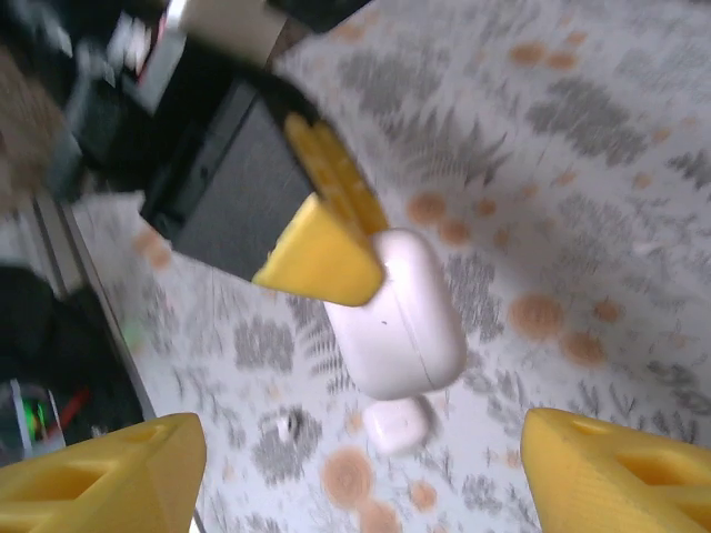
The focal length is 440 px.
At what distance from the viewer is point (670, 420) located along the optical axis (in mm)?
293

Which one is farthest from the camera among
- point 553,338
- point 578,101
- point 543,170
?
point 578,101

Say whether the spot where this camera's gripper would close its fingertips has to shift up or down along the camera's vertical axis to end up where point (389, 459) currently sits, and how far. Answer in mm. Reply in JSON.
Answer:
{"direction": "down", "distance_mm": 111}

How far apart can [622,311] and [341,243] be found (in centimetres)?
29.6

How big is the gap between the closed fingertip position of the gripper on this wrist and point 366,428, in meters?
0.265

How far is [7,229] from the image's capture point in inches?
23.49

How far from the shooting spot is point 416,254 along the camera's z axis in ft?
0.469

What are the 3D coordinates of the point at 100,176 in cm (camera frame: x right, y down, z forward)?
(-8.0, -2.8, 13.3)

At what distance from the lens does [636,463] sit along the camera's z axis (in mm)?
71

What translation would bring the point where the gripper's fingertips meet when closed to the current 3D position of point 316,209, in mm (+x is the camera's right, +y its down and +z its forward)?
(-13, -52, 31)

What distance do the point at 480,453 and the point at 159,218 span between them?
0.273 meters

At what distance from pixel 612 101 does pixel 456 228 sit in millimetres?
212

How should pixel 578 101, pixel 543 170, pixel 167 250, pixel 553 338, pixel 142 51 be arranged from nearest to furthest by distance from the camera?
pixel 142 51 < pixel 553 338 < pixel 543 170 < pixel 578 101 < pixel 167 250

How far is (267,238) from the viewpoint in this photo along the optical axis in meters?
0.132

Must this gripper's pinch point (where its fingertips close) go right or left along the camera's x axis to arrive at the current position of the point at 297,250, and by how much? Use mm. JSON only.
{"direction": "left", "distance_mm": 20}

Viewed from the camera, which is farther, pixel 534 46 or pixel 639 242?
pixel 534 46

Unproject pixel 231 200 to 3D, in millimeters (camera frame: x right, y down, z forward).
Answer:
(-39, -20, 134)

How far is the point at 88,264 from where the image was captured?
519 millimetres

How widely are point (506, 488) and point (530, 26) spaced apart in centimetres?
51.0

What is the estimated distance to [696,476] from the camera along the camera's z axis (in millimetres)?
66

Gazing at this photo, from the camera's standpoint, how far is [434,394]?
1.119 ft

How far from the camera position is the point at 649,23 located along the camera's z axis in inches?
18.63

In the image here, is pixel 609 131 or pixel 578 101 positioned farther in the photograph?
pixel 578 101

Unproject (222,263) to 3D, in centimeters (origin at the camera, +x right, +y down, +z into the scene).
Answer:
(-4.4, -0.1, 13.9)

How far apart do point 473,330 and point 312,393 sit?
14.5 centimetres

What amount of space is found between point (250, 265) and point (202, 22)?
0.254 ft

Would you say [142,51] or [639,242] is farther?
[639,242]
